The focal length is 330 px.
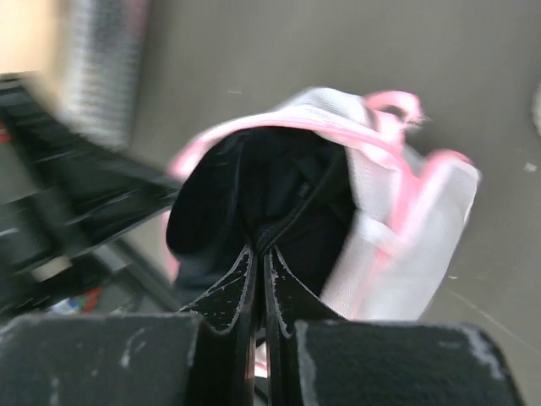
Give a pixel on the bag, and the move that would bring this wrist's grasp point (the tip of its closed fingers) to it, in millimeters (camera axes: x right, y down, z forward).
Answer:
(406, 228), offset (77, -8, 29)

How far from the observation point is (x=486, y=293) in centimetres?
27.8

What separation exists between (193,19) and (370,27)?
0.196 meters

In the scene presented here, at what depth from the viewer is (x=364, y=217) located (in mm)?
170

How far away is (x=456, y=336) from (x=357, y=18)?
1.089 feet

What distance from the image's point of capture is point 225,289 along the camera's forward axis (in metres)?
0.092

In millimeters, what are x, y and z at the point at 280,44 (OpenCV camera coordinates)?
(10, -162, 331)

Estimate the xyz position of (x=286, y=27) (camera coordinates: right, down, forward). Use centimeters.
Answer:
(1.6, -17.7, 32.7)

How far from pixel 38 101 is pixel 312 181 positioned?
0.475 feet

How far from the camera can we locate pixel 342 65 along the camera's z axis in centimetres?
30.9

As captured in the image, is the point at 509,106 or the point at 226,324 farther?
the point at 509,106

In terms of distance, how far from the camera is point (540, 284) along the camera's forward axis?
0.263 m

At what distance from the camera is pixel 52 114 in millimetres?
173

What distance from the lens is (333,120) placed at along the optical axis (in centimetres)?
16.5

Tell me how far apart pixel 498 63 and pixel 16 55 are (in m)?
0.458

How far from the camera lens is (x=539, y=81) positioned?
25.4 centimetres

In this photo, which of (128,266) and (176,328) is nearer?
(176,328)

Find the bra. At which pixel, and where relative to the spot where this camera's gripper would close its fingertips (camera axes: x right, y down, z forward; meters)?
(278,194), offset (0.008, -0.025, 0.013)

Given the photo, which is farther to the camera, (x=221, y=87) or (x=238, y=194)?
(x=221, y=87)
